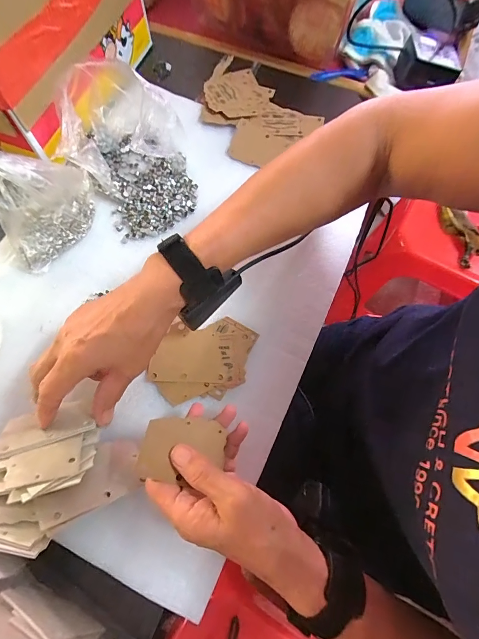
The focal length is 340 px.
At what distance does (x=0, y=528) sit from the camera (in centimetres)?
25.0

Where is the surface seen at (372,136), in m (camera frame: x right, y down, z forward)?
(0.102, -0.140, 0.263)

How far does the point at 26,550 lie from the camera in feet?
0.796

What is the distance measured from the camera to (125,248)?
1.313 feet

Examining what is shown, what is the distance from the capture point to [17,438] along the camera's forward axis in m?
0.296

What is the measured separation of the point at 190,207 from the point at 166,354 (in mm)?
185

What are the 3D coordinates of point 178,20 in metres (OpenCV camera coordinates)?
(-0.112, -0.550, 0.633)

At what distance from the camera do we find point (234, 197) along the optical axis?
11.04 inches

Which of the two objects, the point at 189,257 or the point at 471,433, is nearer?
the point at 471,433

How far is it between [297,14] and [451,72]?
0.253 meters

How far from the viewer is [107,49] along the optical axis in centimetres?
44.9

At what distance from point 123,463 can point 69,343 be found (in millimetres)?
121

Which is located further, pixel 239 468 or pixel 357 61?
pixel 357 61

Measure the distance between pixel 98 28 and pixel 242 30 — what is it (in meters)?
0.286

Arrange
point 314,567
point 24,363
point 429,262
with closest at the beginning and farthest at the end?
point 314,567
point 24,363
point 429,262

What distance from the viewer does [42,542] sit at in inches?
9.85

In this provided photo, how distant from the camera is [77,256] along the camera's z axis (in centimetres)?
39.4

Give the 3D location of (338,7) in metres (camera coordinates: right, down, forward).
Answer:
(0.147, -0.464, 0.512)

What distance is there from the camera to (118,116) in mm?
421

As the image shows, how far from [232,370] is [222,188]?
23.0 cm

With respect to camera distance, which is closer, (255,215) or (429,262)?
(255,215)

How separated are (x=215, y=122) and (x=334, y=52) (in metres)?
0.289

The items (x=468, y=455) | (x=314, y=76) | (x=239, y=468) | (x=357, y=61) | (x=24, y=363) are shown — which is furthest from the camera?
(x=357, y=61)
